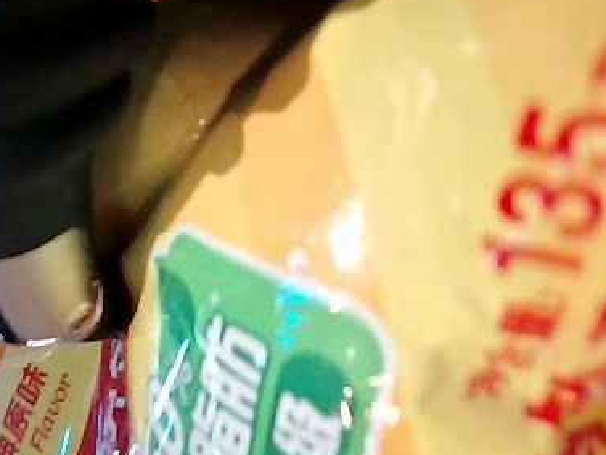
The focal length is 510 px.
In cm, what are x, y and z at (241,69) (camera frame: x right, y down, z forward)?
(-1.0, -2.5, 8.1)

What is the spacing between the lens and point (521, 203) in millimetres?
61

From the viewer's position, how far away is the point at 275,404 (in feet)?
0.222

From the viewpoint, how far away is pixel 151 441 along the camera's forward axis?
3.03 inches

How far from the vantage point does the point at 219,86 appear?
0.082 metres

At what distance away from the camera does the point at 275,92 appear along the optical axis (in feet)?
0.229

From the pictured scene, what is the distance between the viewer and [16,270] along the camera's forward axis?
75mm

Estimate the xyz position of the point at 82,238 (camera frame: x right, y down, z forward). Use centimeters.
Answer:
(-3.6, 0.2, 7.9)

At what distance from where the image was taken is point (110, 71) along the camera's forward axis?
65 millimetres

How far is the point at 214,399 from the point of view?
0.229ft

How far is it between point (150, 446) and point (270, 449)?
22 millimetres

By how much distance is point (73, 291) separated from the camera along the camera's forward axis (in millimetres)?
83

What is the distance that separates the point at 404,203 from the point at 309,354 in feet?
0.074

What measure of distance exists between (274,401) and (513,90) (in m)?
0.048

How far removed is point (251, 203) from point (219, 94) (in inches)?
0.92

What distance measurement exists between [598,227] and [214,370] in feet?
0.162

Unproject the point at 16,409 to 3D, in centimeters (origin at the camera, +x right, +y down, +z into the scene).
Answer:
(-6.8, 4.3, 11.3)

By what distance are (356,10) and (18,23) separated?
0.134ft
